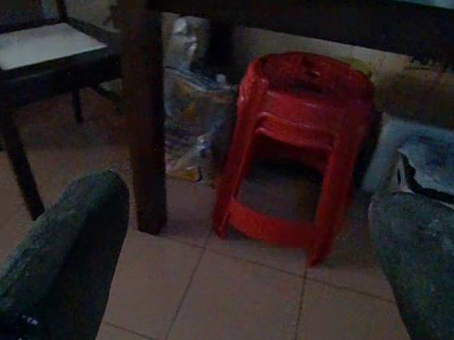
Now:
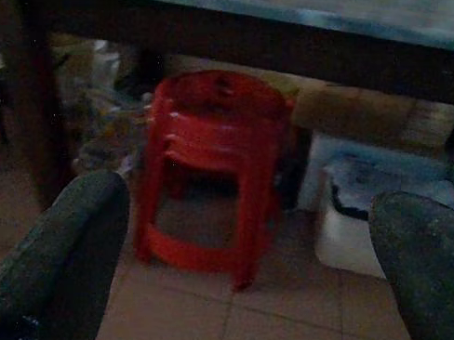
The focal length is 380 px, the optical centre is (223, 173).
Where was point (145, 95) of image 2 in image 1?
[219, 76]
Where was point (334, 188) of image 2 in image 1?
[410, 169]
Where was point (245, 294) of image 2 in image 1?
[320, 269]
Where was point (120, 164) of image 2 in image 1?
[195, 143]
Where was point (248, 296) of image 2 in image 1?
[322, 271]
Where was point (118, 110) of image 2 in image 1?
[204, 89]
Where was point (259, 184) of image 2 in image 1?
[344, 162]
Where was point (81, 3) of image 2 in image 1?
out of view
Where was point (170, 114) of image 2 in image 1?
[263, 93]
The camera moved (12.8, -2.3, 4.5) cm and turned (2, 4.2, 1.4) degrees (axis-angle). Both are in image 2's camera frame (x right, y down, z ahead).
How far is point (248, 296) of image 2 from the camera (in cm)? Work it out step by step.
Match in image 1: (322, 271)
Lens distortion: small
Without the rotation = (322, 271) rotated by (-2, -4.2, -1.4) degrees = (296, 281)
Disparity in x = 296 - 248 = 48 px
Pixels from centre = 296 - 223 = 73 px
Depth = (focal length · move right - pixels from centre · move ahead) / disparity = (380 · 12.8 - 73 · 4.5) / 48 = (4864 - 328.5) / 48 = 4535.5 / 48 = 94.5 cm
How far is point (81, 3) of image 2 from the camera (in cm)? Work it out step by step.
Match in image 1: out of view, so can't triangulate
Depth ≈ 55.2 cm
